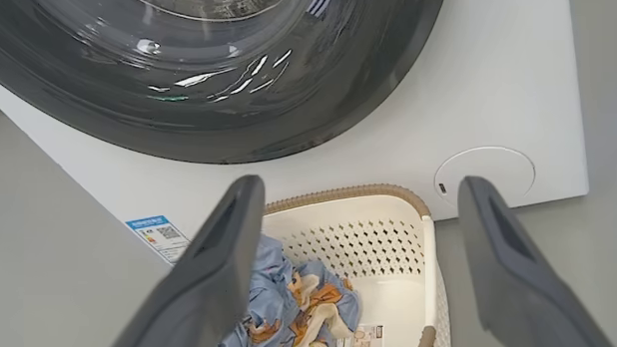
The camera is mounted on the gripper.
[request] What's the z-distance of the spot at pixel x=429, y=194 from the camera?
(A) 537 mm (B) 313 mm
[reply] A
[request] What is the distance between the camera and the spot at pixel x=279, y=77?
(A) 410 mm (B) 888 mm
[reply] A
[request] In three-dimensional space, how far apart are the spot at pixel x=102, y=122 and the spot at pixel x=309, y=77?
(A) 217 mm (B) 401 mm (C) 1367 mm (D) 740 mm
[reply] A
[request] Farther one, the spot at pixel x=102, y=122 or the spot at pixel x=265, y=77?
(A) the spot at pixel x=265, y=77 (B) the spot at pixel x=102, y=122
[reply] B
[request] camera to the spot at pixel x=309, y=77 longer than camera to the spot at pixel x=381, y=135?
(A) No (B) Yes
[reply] A
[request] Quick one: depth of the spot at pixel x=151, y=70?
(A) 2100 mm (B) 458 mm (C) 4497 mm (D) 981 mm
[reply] B
